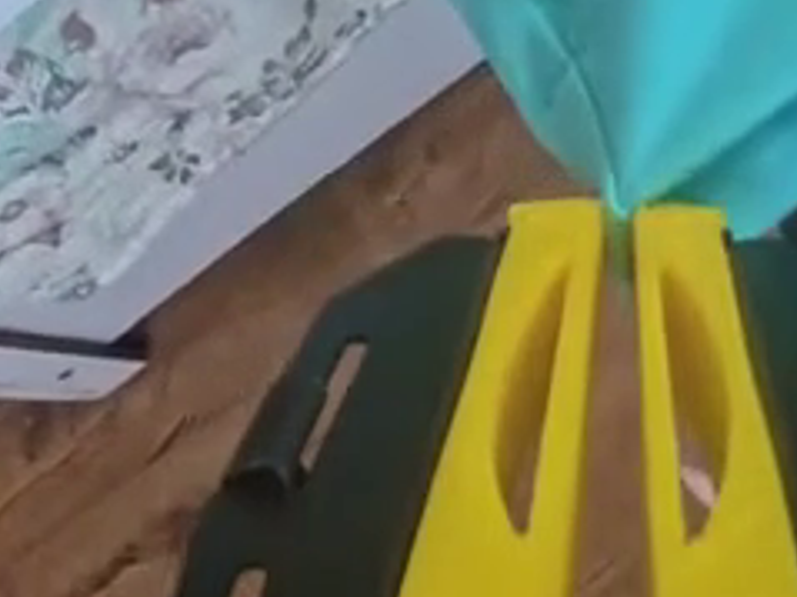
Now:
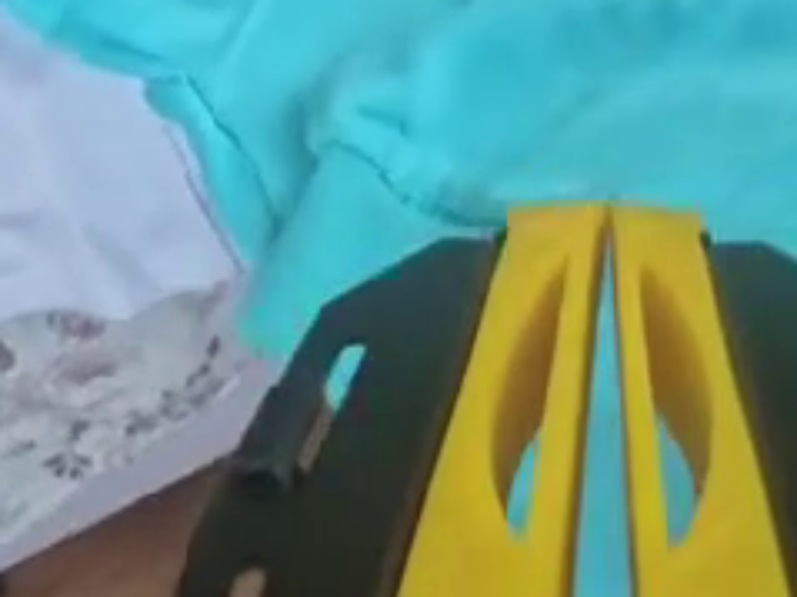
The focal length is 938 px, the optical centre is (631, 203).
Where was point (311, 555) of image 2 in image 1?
on the gripper
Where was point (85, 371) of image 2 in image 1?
[174, 46]
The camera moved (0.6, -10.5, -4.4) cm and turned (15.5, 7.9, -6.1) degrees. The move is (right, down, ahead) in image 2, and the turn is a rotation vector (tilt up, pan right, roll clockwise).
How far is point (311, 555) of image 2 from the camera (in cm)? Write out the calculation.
Match in image 1: it moves with the camera, so can't triangulate
Depth: about 7.5 cm
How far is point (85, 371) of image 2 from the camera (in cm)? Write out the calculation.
Match in image 1: (174, 46)
Lens distortion: too large to triangulate
Depth: about 57.4 cm
